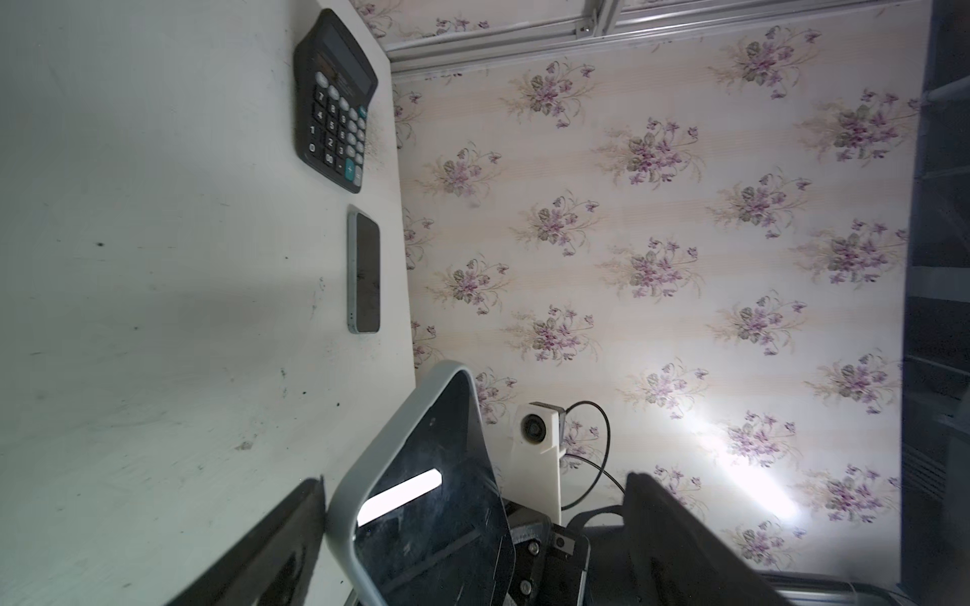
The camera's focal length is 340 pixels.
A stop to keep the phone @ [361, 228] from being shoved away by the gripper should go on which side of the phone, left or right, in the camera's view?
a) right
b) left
b)
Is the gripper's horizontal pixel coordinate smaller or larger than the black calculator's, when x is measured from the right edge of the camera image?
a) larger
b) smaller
b)
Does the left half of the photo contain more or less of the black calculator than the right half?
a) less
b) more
b)
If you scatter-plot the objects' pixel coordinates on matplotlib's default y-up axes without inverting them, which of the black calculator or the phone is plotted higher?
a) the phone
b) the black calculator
a)
